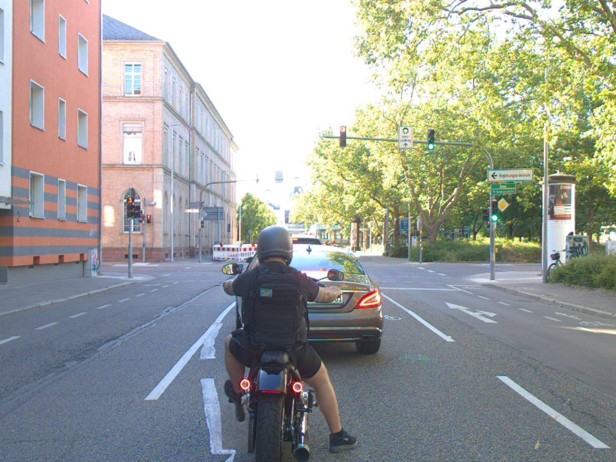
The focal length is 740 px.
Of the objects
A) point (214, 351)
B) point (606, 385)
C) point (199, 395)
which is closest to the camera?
point (199, 395)

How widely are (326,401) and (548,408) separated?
2.65m

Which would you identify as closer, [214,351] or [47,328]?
[214,351]

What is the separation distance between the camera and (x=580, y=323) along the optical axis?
1459 cm

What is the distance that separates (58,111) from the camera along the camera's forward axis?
26.0 metres

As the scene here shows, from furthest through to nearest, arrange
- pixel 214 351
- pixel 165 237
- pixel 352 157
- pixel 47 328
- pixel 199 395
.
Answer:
pixel 352 157 → pixel 165 237 → pixel 47 328 → pixel 214 351 → pixel 199 395

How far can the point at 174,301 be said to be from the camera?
1938cm

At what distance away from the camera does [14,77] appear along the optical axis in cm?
2202

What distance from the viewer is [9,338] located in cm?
1190

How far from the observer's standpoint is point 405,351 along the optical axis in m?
10.4

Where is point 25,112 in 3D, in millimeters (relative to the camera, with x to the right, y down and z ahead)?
(-8637, -3442, 22801)

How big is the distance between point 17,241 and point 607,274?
681 inches

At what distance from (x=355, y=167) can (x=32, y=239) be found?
49.6 metres

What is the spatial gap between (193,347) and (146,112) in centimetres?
3963

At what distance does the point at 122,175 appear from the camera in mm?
48240

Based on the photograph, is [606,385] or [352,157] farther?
[352,157]

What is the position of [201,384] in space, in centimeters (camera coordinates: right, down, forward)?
(-114, 156, 791)

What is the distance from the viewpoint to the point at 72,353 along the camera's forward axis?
34.3 ft

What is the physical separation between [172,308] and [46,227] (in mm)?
9354

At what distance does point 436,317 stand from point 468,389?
739 centimetres

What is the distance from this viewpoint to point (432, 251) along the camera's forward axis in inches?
2170

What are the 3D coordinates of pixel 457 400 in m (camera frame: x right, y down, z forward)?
(1.46, 1.57, 7.19)

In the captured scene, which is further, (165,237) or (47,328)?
(165,237)
